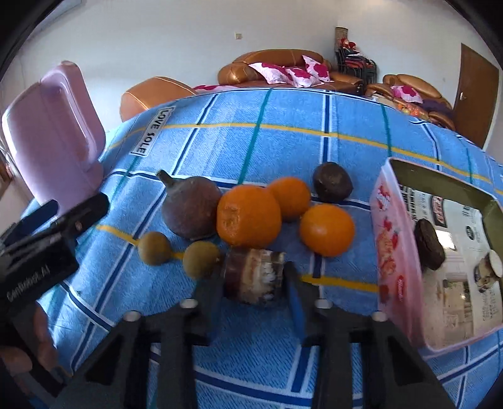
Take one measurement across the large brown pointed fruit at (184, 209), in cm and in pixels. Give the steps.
True span: about 4.4 cm
Edge pixels: (180, 237), (190, 177)
Span in the image = sqrt((190 - 180)^2 + (237 - 177)^2) = 61 px
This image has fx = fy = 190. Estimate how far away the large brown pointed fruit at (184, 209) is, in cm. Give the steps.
Depth = focal length * true span / span in the image = 190 * 4.4 / 61 = 13.7 cm
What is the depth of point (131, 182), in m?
0.197
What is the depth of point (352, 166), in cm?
17.6
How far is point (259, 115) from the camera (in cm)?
20.8
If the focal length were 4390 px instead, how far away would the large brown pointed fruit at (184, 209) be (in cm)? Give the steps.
Depth = focal length * true span / span in the image = 4390 * 4.4 / 61 = 316.7 cm
